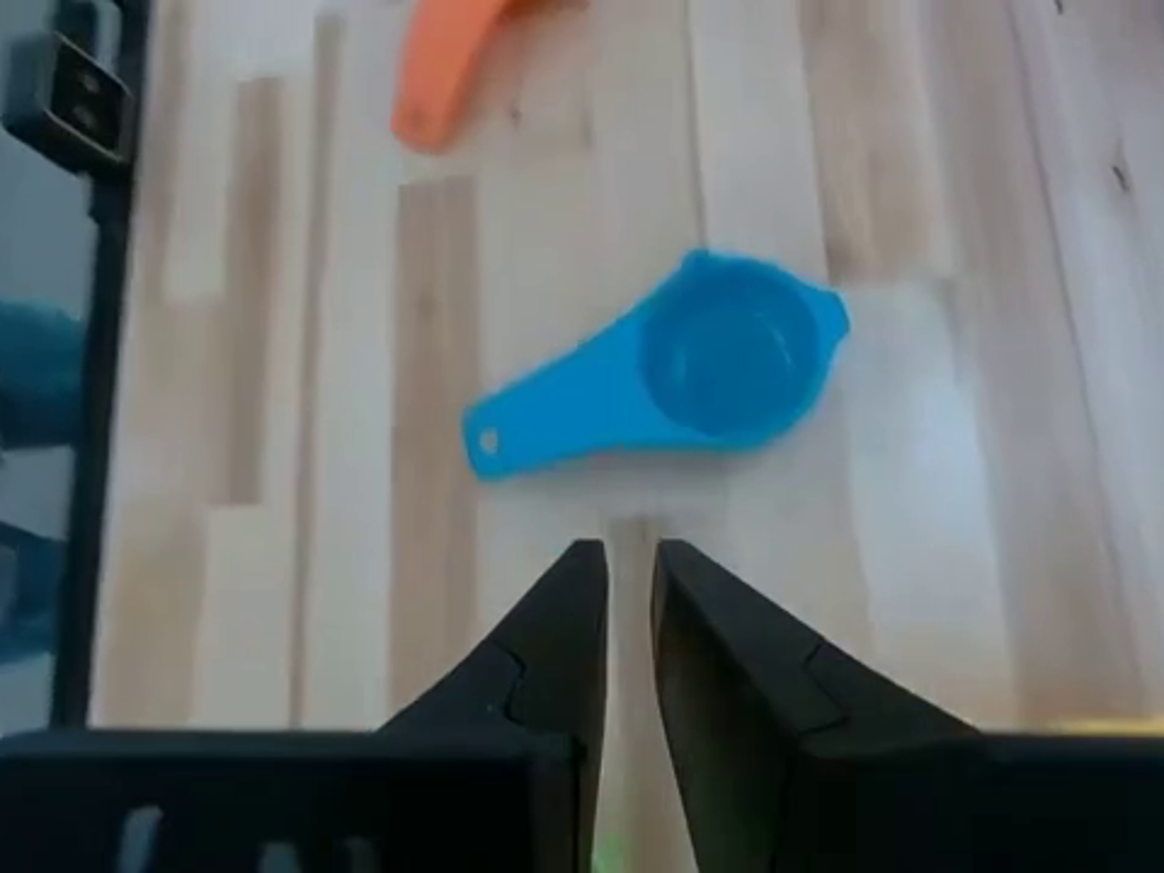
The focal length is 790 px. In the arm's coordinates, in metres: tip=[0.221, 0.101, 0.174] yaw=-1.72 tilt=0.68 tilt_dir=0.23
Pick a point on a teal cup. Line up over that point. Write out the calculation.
Teal cup: pixel (704, 377)
Going straight down, the gripper lands at: (734, 624)
Offset right in the picture ≈ -0.005 m
Offset up in the picture ≈ 0.090 m
Picture right, in the arm's axes = (cos(yaw), sin(yaw)) = (cos(-1.72), sin(-1.72)) = (-0.149, -0.989)
Picture up, in the arm's axes = (-sin(yaw), cos(yaw)) = (0.989, -0.149)
Move = offset right · picture right + offset up · picture up = -0.005 · (-0.149, -0.989) + 0.090 · (0.989, -0.149) = (0.090, -0.008) m
Goal = tip + move = (0.221, 0.101) + (0.090, -0.008) = (0.311, 0.093) m
Length of the move = √(0.090² + (-0.008)²) = 0.090 m
Lined up to begin with (within 0.02 m)? 0.090 ≥ 0.02, so no
